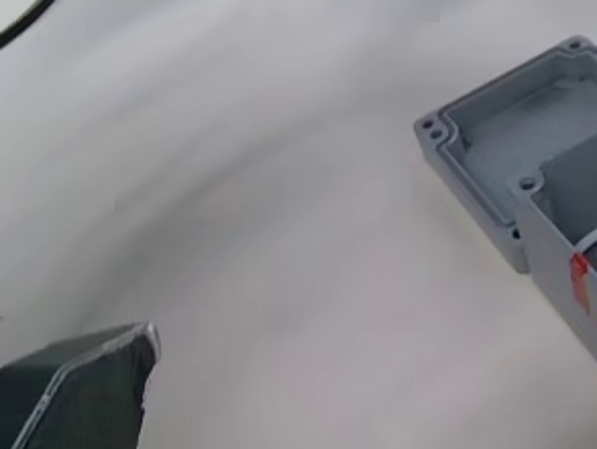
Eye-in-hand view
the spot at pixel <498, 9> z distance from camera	35.3 centimeters
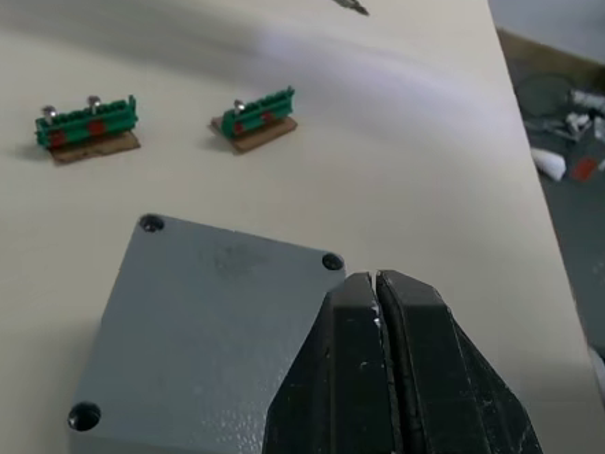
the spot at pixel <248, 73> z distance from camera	34.6 centimeters
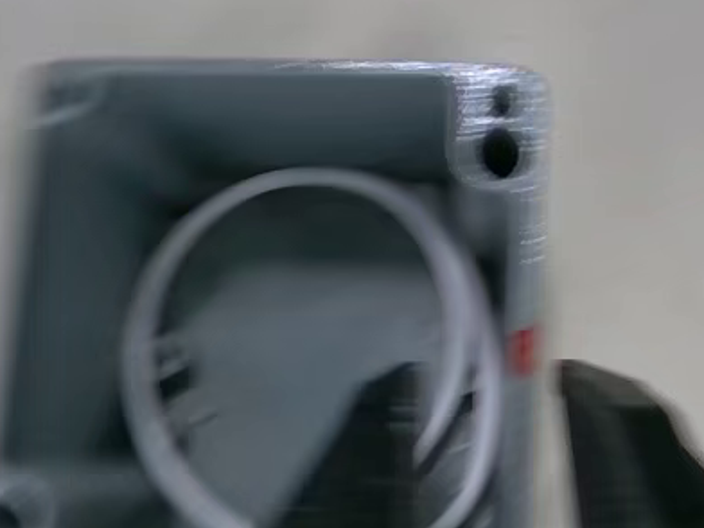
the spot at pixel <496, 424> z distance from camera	9.4 centimeters
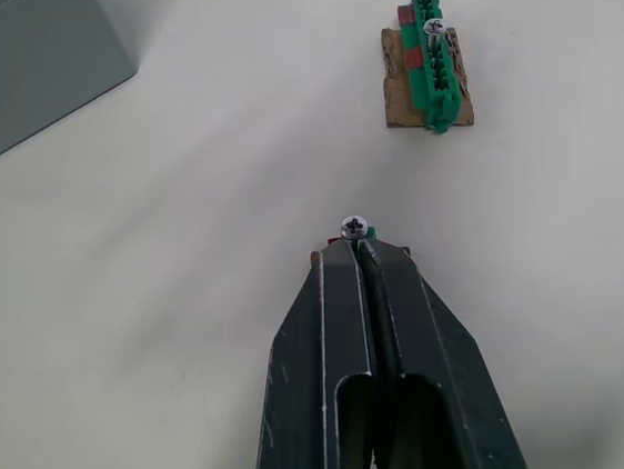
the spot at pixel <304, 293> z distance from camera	7.4 centimeters
